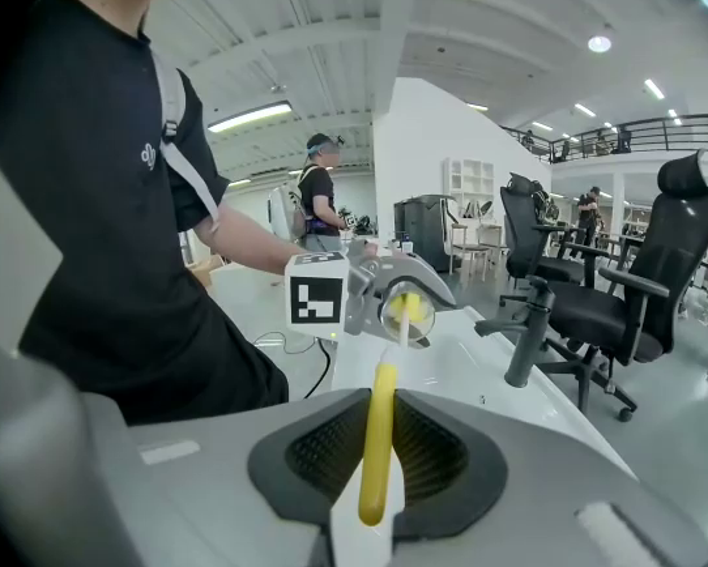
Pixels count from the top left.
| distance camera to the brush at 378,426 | 0.3 feet |
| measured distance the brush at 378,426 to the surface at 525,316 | 1.0 feet |
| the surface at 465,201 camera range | 10.4 feet |
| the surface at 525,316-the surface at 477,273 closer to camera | the surface at 525,316 |
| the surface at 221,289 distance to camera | 9.9 feet |
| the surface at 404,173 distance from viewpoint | 10.1 feet |
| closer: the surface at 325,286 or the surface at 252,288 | the surface at 325,286 |
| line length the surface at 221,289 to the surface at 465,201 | 14.8 feet |
